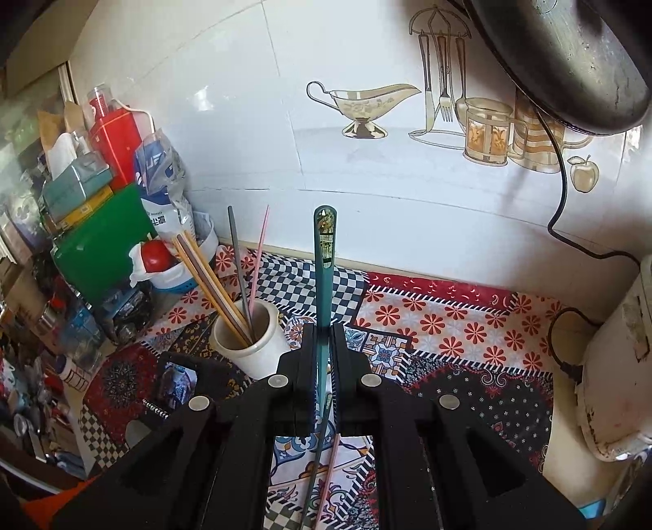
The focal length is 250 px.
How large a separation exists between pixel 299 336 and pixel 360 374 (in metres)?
0.318

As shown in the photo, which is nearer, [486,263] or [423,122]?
[423,122]

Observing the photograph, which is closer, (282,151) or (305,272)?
(282,151)

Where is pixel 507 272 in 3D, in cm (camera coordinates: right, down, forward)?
(27.8, 0.4, 29.7)

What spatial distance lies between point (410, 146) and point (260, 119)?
0.211m

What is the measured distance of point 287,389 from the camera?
7.5 cm

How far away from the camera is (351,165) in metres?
0.309

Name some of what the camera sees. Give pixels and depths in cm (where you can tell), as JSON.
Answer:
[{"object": "white rice cooker", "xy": [611, 366]}, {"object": "green board", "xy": [98, 245]}, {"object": "teal chopstick", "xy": [324, 261], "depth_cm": 9.7}]

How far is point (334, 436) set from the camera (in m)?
0.270

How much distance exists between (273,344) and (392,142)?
28.8 cm

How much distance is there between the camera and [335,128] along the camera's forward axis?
0.918ft

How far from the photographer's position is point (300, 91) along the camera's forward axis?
25.8 cm

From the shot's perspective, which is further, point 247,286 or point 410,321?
point 247,286

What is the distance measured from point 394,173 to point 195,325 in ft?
1.421

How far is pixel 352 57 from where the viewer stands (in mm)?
203

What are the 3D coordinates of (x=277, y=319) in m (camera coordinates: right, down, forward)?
(-0.053, 0.064, 0.312)

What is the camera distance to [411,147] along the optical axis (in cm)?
25.6

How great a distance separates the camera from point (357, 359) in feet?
0.306
